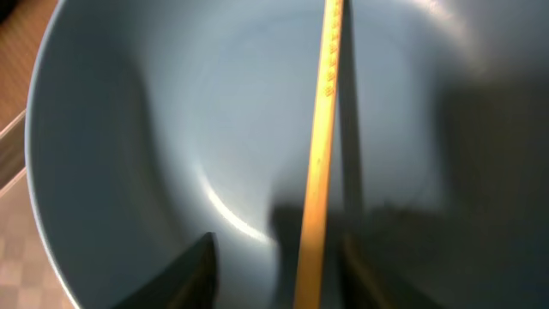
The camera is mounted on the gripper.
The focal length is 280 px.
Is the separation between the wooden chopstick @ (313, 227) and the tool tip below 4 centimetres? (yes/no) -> yes
